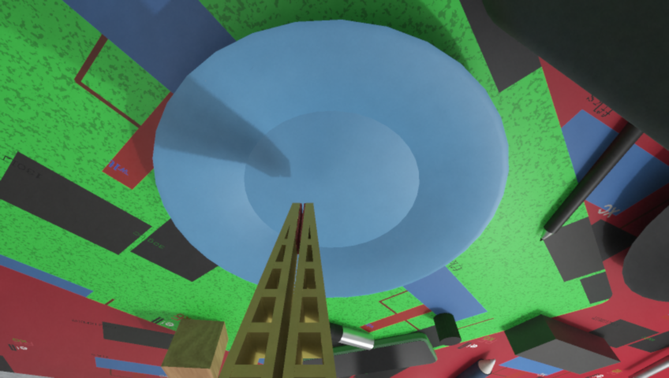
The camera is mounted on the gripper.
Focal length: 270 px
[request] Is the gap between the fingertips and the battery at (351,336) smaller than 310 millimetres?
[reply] yes
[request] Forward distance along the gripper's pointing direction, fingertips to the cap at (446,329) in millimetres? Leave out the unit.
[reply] 7
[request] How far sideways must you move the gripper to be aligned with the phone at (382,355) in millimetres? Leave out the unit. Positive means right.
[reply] +66
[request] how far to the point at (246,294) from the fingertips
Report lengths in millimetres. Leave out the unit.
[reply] 132
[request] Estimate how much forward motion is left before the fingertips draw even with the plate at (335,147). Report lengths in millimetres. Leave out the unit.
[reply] 18
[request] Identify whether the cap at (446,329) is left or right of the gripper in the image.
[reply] right
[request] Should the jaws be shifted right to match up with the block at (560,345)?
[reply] yes
